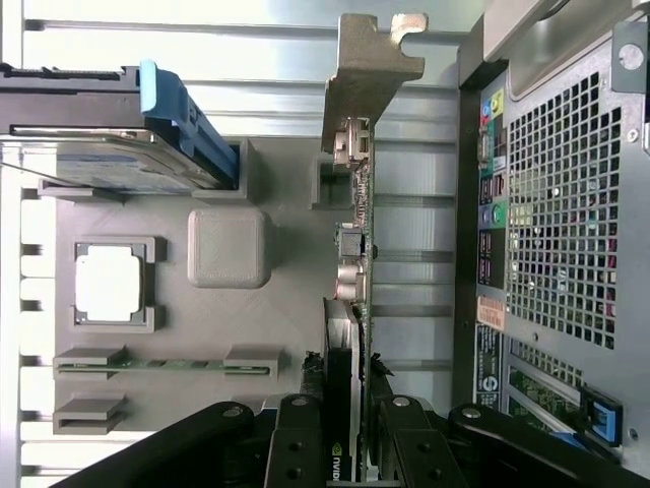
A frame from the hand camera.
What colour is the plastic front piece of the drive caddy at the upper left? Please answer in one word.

Blue

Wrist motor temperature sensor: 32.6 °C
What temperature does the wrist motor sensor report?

The wrist motor sensor reports a temperature of 32.6 °C.

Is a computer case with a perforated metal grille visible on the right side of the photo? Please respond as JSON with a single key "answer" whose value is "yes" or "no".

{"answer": "yes"}

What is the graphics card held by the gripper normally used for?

Rendering computer graphics

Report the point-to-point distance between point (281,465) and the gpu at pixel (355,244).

8.0 cm.

